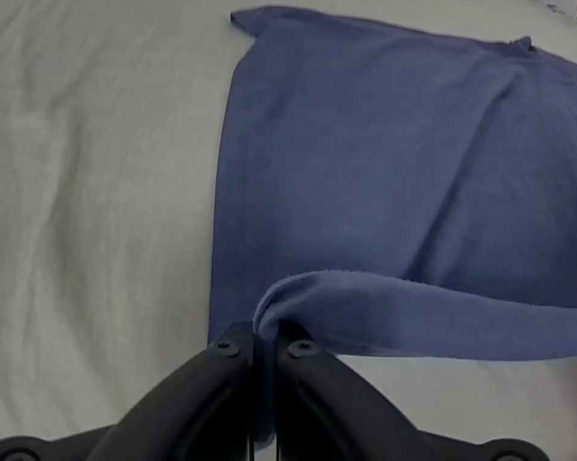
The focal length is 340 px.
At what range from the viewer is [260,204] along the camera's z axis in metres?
0.227

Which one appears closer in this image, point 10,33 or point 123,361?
point 123,361

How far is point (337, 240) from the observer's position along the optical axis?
0.731 ft

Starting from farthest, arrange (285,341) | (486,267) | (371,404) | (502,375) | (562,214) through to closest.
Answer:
(562,214) > (486,267) > (502,375) > (285,341) > (371,404)

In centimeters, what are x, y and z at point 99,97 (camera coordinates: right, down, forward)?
(-16.4, -11.1, 25.1)

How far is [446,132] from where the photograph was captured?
0.295 meters

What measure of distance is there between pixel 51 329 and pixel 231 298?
108 millimetres

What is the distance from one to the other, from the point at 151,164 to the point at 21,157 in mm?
111

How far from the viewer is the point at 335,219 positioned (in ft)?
0.756

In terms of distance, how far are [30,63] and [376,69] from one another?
37.1 cm

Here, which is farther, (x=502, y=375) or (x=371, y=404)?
(x=502, y=375)

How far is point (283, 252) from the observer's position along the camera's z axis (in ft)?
0.697

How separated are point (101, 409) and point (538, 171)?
41.7 centimetres

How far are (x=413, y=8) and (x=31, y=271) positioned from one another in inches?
23.41

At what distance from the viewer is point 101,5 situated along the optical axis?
327 mm

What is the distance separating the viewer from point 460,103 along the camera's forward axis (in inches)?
12.70

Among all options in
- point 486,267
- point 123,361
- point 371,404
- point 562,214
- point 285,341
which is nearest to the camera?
point 371,404

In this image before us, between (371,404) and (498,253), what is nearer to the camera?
(371,404)

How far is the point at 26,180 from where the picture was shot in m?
0.201

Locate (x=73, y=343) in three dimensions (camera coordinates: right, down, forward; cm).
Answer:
(-11.7, 6.8, 16.2)

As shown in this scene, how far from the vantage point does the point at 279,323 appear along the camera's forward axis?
0.371ft

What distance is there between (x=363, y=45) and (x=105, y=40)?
28.9 centimetres

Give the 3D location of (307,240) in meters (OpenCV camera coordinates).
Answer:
(0.012, 0.006, 0.220)
